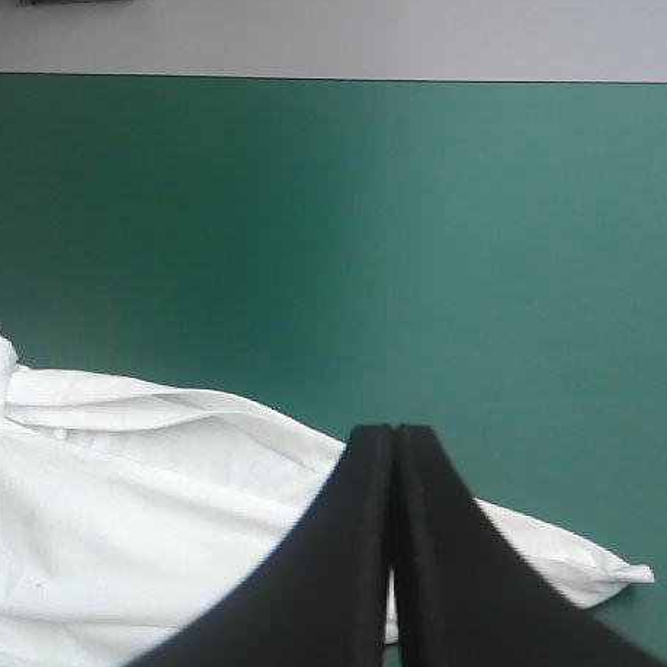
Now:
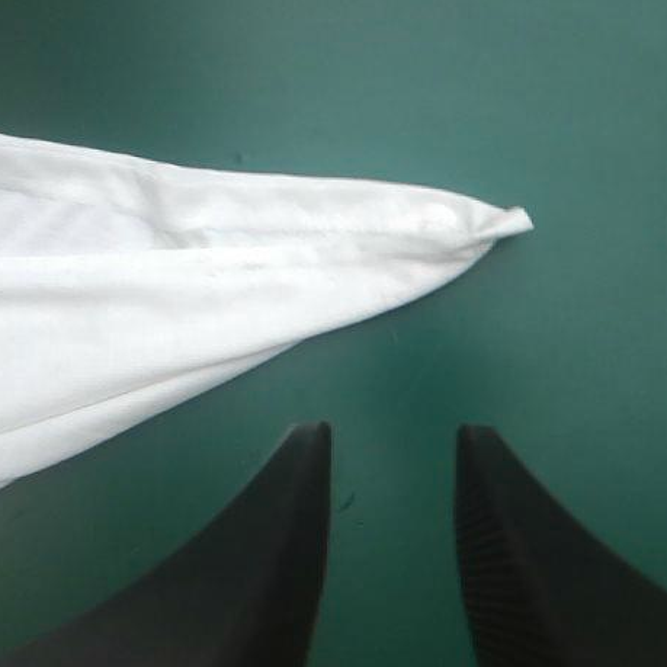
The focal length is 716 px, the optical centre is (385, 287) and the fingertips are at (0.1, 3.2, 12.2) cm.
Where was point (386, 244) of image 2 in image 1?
[541, 567]
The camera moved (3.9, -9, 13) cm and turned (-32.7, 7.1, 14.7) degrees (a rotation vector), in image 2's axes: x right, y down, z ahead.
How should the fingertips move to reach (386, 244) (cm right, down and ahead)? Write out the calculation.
In image 1: (541, 567)
Lens distortion: small
Corrected for the turn = (541, 567) rotated by (32.7, -7.1, -14.7) degrees = (455, 111)
Disparity in y = 111 - 244 = -133 px
Pixels from centre = 111 - 287 = -176 px
Depth = (focal length * move down - pixels from centre * move ahead) / disparity = (716 * (-9) - (-176) * 13) / (-133) = (-6444 - (-2288)) / (-133) = -4156 / (-133) = 31.2 cm
Right of the camera = (x - centre x) * depth / focal length = (386 - 385) * 31.2 / 716 = 0.0 cm
Down from the camera = (y - centre y) * depth / focal length = (244 - 287) * 31.2 / 716 = -1.9 cm
Offset = (right, down, depth) - fingertips = (0.0, -1.9, 31.2) - (0.1, 3.2, 12.2) = (-0.1, -5.1, 19.0) cm
Between the fingers? no
